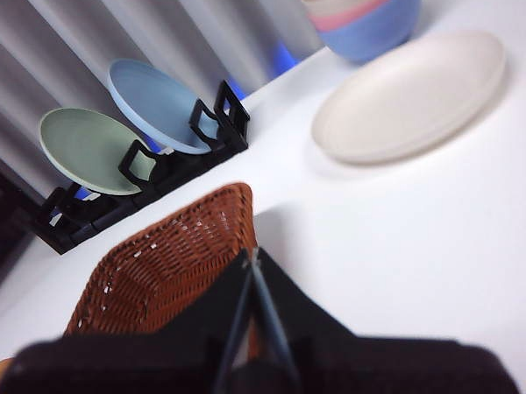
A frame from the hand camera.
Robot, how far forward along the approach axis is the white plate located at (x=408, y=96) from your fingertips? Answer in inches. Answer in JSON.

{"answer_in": 13.1}

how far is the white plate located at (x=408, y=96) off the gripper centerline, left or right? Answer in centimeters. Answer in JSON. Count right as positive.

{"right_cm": 17.0}

